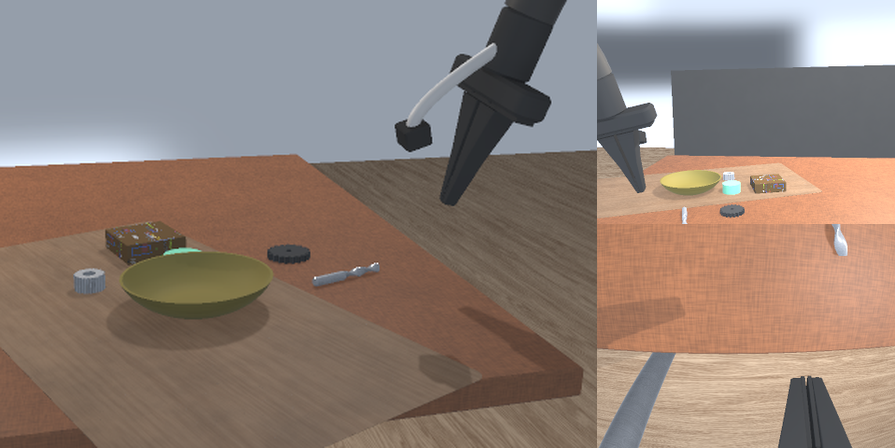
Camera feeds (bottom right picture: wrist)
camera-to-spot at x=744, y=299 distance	7 in.
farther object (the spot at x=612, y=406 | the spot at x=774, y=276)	The spot at x=612, y=406.
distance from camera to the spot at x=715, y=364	46 in.
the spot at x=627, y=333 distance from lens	7 in.
